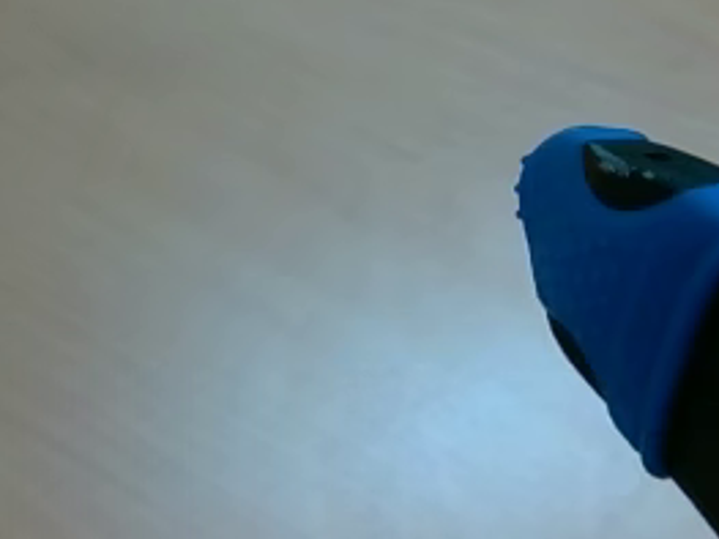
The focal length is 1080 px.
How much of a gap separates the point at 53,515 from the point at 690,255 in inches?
9.18

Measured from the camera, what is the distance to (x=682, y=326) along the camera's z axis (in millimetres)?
93

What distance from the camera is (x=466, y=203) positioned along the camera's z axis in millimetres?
362

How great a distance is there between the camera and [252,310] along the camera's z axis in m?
0.327

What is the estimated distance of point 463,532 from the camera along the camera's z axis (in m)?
0.315

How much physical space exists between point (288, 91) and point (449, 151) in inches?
2.28

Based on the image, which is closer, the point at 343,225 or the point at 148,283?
the point at 148,283

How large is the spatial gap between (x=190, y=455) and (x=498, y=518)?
0.088 metres

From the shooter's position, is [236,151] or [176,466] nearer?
[176,466]

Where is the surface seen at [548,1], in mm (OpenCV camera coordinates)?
(70, -101, 409)

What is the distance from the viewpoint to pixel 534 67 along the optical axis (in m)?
0.394

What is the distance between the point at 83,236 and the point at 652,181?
0.828 ft

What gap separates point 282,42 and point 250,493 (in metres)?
0.157

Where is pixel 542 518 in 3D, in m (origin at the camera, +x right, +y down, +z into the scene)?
(0.050, 0.069, 0.323)

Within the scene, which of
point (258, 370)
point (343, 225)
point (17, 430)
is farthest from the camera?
point (343, 225)

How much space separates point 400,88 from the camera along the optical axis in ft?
1.230

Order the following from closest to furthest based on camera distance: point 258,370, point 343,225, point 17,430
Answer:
point 17,430
point 258,370
point 343,225

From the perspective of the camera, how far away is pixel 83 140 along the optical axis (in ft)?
1.102

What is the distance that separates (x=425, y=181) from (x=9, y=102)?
140mm

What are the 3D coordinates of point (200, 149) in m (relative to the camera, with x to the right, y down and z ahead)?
(-0.052, -0.039, 0.346)

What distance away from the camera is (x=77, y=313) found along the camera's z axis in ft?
1.023

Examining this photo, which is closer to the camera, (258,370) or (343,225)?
(258,370)

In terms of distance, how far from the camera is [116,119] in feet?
1.124
